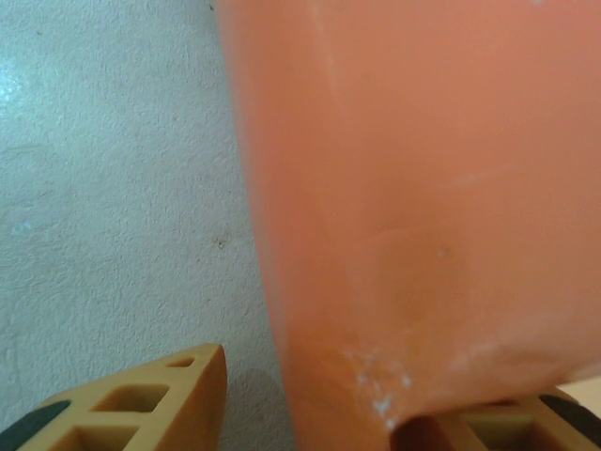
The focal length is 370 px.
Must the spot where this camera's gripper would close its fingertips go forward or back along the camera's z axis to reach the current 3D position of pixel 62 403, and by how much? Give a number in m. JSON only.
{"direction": "back", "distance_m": 0.030}

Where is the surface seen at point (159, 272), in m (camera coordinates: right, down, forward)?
(-0.039, 0.014, 0.104)

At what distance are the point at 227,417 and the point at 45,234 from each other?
0.07 meters

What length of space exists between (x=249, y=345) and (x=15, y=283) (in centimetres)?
6.8

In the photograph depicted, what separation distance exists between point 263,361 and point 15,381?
0.214ft

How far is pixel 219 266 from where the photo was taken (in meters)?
0.11

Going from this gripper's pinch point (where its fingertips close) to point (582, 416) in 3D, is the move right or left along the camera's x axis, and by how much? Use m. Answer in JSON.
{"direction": "right", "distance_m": 0.044}

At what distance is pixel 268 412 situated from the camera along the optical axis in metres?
0.10

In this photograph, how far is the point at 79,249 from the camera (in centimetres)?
10.4

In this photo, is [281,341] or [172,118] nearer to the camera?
[281,341]

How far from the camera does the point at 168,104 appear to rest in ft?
0.38

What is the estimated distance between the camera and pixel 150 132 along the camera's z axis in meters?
0.11

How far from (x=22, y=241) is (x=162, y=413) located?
2.99 inches

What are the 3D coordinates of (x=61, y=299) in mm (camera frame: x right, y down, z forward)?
(-65, 21, 101)

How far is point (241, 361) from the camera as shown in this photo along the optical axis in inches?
3.94

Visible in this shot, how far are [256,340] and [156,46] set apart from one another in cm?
10.0

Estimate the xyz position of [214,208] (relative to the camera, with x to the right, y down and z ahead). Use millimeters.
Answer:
(-25, -4, 109)

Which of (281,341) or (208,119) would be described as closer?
(281,341)

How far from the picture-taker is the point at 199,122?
11.5 centimetres

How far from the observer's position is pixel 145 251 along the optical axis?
105 mm

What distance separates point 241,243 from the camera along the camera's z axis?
0.11m

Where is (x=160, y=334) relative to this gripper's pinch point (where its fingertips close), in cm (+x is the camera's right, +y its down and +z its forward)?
(-3.8, -0.3, 0.7)

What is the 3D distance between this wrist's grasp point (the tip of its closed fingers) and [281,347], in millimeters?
6

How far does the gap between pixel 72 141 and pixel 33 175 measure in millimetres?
15
